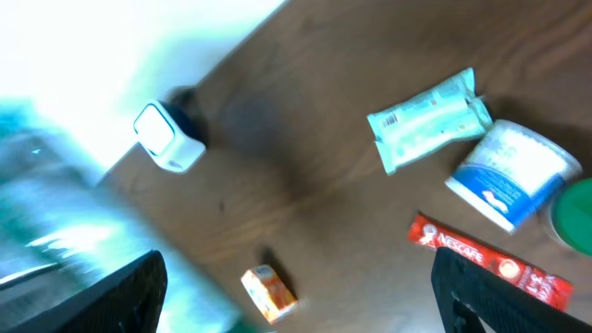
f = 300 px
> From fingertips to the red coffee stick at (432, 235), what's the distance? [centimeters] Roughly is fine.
Around 31 cm.
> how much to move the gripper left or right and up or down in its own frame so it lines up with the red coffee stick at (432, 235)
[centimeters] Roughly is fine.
Right: 16 cm / down: 15 cm.
